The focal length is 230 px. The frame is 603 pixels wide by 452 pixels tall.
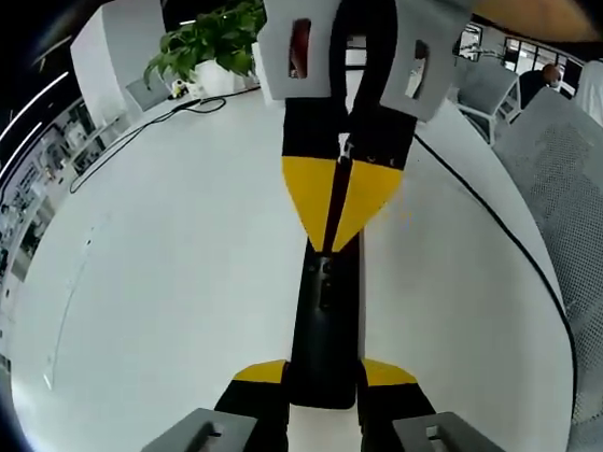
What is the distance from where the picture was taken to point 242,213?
8.35 inches

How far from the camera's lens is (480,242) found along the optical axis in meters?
0.153

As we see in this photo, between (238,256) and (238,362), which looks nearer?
(238,362)

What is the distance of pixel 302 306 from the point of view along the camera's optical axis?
5.19 inches

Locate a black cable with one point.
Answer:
(495, 217)

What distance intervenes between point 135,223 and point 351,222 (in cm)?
28.2

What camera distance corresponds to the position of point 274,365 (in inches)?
3.56

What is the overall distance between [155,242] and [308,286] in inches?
7.06

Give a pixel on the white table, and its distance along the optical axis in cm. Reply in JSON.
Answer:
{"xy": [163, 273], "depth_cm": 18.1}

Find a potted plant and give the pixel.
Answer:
[212,42]

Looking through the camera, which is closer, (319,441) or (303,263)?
(319,441)

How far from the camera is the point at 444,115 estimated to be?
32.5 centimetres

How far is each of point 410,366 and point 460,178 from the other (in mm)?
204

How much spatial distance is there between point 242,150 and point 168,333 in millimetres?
242

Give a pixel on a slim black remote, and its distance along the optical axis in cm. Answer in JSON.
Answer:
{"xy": [323, 318], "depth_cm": 12.1}

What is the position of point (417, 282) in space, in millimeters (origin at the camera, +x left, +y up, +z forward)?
(-82, -39, 143)

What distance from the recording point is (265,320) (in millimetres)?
143

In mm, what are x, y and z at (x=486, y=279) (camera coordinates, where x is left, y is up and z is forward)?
(-144, -39, 131)

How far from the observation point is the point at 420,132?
0.279 m

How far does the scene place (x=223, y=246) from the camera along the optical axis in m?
0.189
